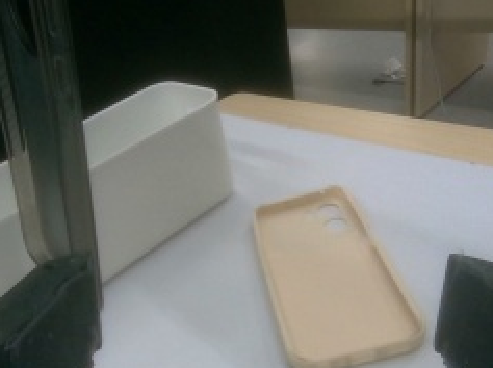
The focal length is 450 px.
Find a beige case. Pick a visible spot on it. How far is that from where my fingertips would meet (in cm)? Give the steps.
Where the fingertips would meet: pixel (264, 271), depth ~ 11.2 cm
Beige case: pixel (350, 321), depth ~ 28.0 cm
Forward = object depth - fingertip depth = 28.0 - 11.2 = 16.8 cm
Right of the fingertips ~ 6.7 cm
Down from the fingertips ~ 4.1 cm
Distance = sqrt(forward**2 + right**2 + down**2) = sqrt(16.8**2 + 6.7**2 + 4.1**2) = 18.5 cm
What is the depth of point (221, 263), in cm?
35.2
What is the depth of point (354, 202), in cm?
35.9
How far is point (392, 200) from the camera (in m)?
0.363
